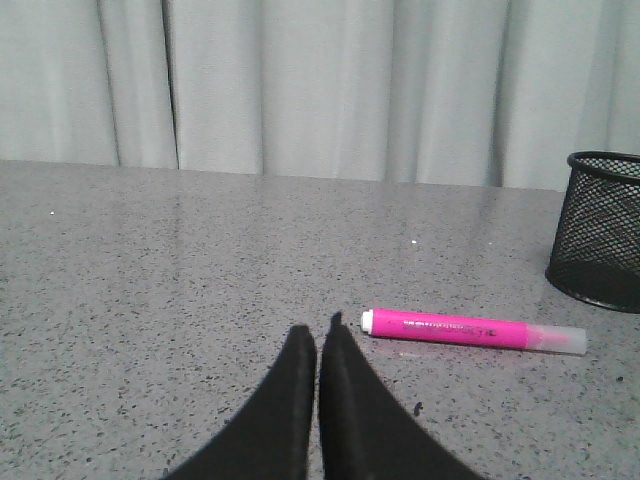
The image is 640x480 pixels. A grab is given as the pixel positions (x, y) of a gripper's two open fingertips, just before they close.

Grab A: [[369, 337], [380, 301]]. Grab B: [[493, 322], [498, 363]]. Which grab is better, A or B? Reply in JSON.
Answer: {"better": "B", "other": "off_balance"}

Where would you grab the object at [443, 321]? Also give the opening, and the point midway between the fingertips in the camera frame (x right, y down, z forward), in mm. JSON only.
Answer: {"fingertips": [[394, 361], [463, 314]], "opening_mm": 77, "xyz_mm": [68, 70, 300]}

